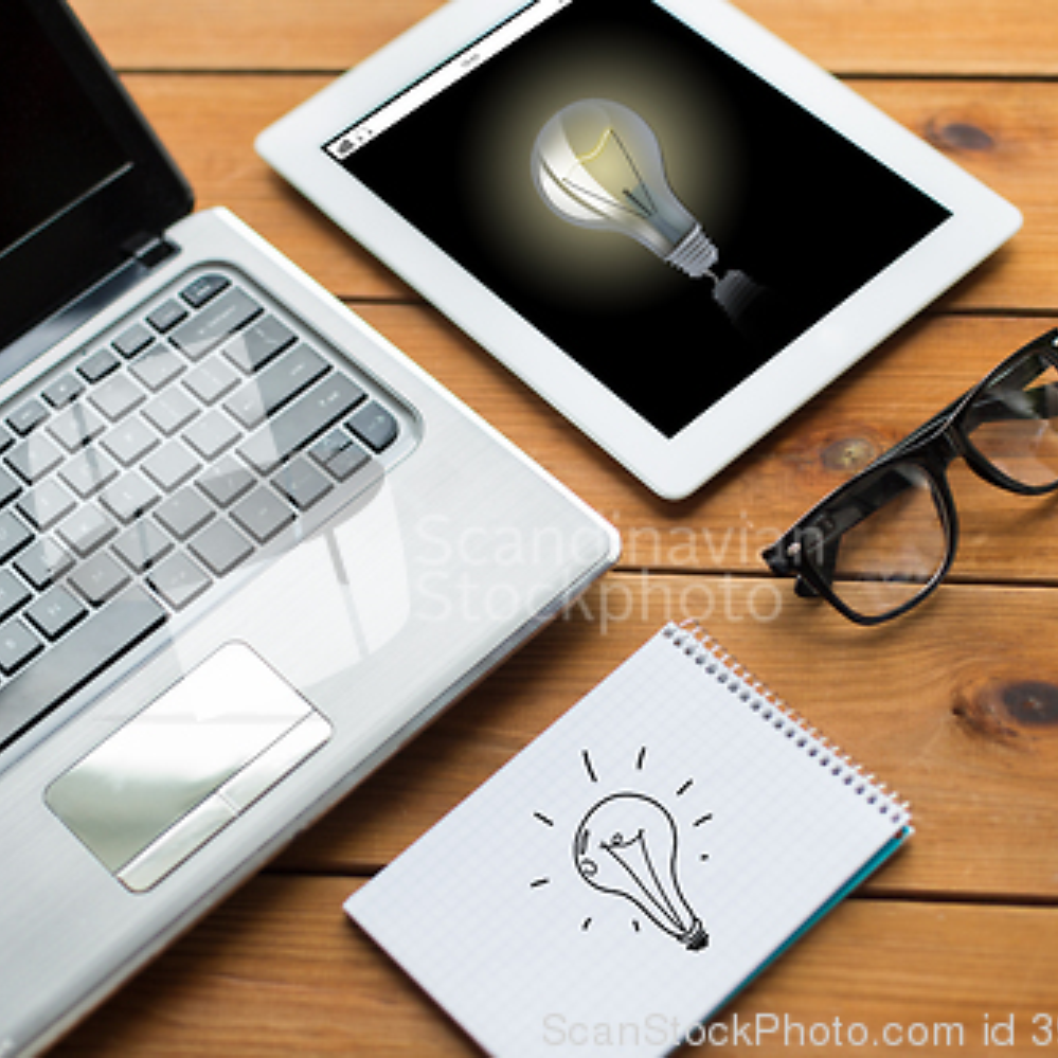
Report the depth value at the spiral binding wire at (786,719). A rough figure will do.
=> 68 centimeters
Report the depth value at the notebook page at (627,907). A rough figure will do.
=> 64 centimeters
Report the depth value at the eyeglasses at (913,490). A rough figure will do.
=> 72 centimeters
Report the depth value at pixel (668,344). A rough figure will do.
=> 74 centimeters
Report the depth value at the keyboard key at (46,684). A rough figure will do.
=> 66 centimeters
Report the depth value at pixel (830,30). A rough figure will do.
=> 83 centimeters
